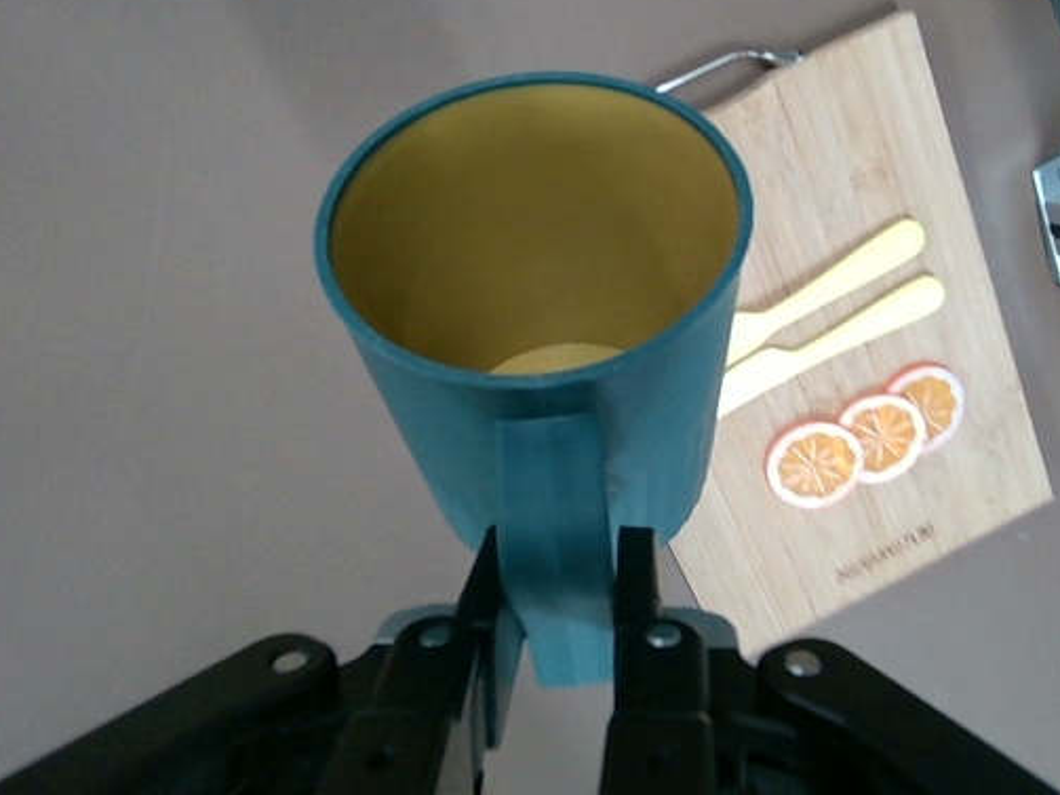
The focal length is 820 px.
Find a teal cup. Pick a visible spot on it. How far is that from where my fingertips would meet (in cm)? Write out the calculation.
Where the fingertips would meet: at (568, 607), depth ≈ 16.4 cm
Teal cup: at (532, 241), depth ≈ 20.4 cm
Ahead = object depth - fingertip depth = 20.4 - 16.4 = 4.0 cm
Right of the fingertips ≈ -1.2 cm
Down from the fingertips ≈ -7.6 cm
Distance = √(ahead² + right² + down²) = √(4.0² + (-1.2)² + (-7.6)²) = 8.7 cm
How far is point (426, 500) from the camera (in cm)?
47.0
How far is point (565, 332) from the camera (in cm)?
23.0
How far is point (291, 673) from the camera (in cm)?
10.8
